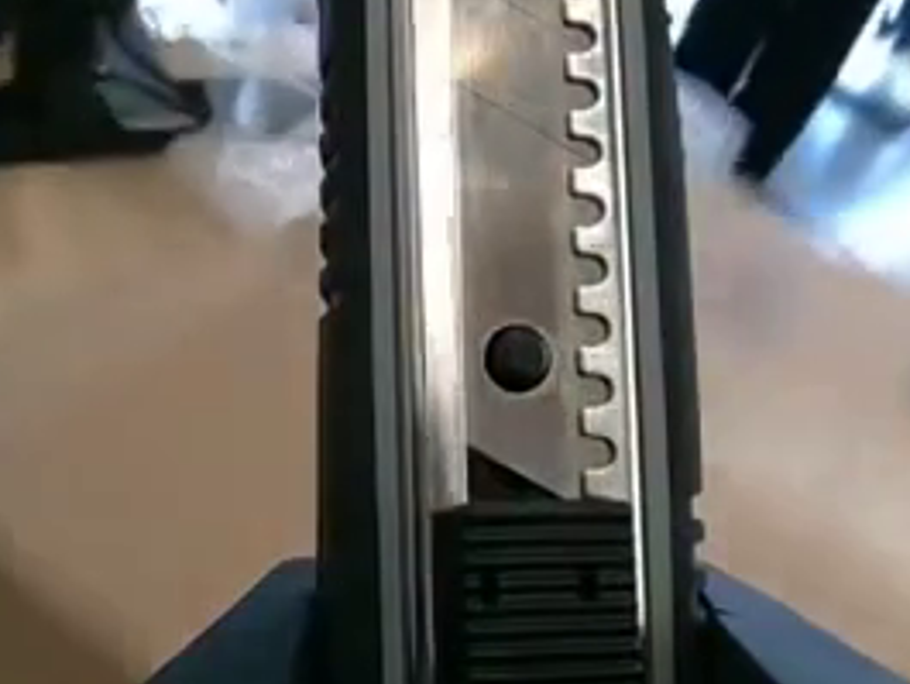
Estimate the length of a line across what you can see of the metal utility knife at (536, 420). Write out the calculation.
Physical size ~ 3.0 cm
Endpoints: (323, 428), (694, 415)
Apparent size = sqrt((694 - 323)**2 + (428 - 415)**2) = 371 px
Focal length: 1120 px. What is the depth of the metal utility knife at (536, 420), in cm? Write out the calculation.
Depth = focal length * physical size / apparent size = 1120 * 3.0 / 371 = 9.1 cm
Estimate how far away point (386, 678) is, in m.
0.081
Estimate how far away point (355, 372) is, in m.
0.088
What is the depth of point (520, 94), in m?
0.094
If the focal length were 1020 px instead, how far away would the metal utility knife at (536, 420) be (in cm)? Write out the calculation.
Depth = focal length * physical size / apparent size = 1020 * 3.0 / 371 = 8.2 cm
